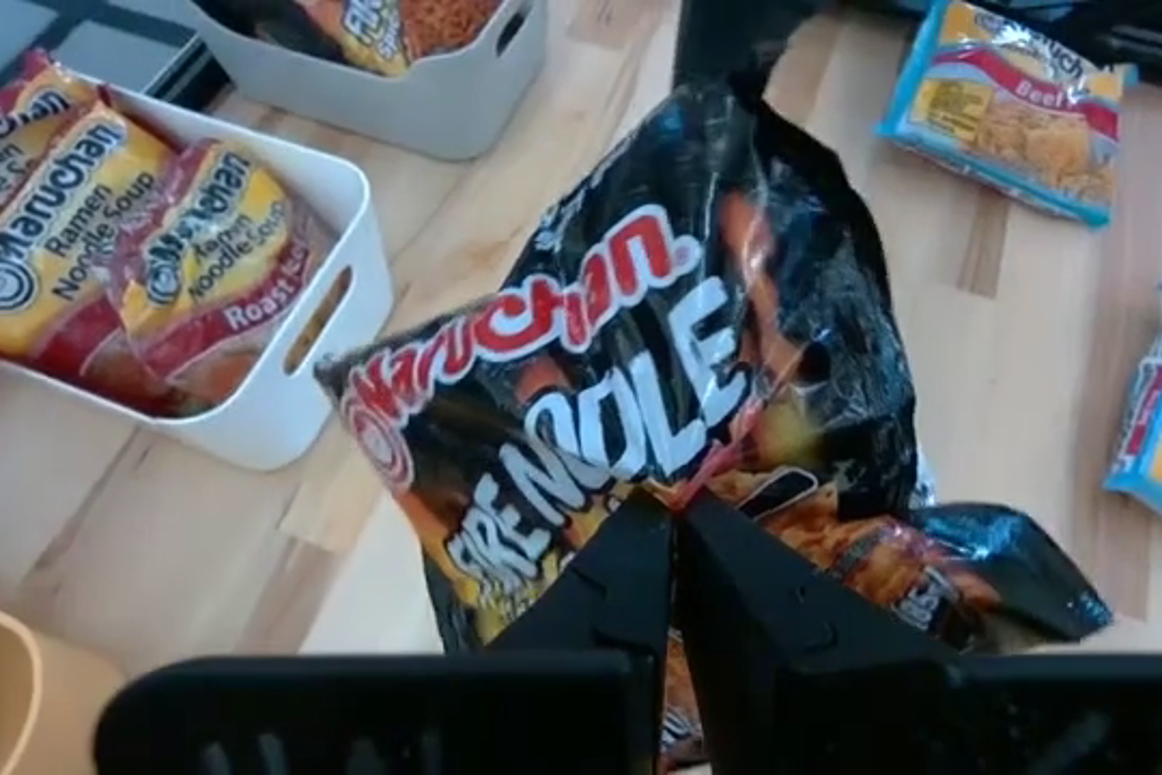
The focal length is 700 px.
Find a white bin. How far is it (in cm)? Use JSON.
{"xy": [437, 110], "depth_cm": 38.5}
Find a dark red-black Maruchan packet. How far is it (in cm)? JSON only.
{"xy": [676, 362], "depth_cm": 10.4}
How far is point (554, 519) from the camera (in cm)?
11.2
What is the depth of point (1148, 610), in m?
0.319
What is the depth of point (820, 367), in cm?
11.1
